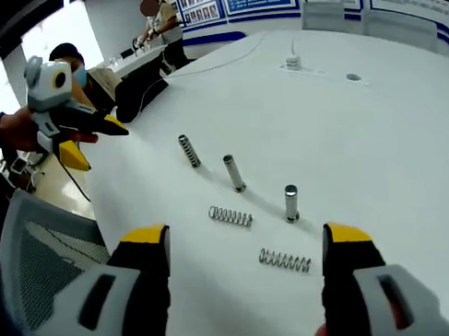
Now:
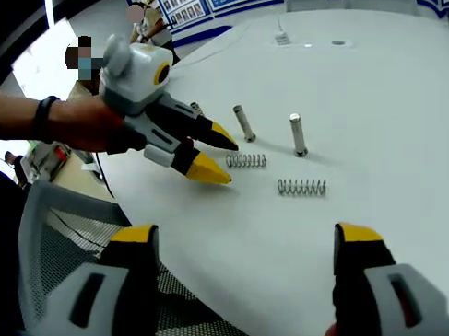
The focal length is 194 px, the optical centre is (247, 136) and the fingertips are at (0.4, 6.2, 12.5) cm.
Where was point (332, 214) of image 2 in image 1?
[314, 286]
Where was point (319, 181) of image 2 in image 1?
[304, 259]
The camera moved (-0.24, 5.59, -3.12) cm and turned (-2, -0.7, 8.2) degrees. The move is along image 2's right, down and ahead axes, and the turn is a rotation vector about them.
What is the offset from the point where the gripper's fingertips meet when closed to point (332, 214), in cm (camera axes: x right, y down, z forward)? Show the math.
Match in image 1: (314, 286)
Lens distortion: too large to triangulate
Estimated depth ≈ 16.6 cm
Right of the camera ≈ 8.3 cm
Down from the camera ≈ 7.6 cm
Offset = (right, down, depth) − fingertips = (8.3, 7.6, 16.6) − (0.4, 6.2, 12.5) = (7.9, 1.4, 4.1) cm
Would the fingertips close on that exact spot? no
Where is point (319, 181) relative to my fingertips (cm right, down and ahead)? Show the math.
Match in image 1: (304, 259)
Lens distortion: too large to triangulate
Estimated depth ≈ 18.8 cm
Right of the camera ≈ 7.5 cm
Down from the camera ≈ 4.7 cm
Offset = (right, down, depth) − fingertips = (7.5, 4.7, 18.8) − (0.4, 6.2, 12.5) = (7.1, -1.5, 6.3) cm
Would the fingertips close on that exact spot? no
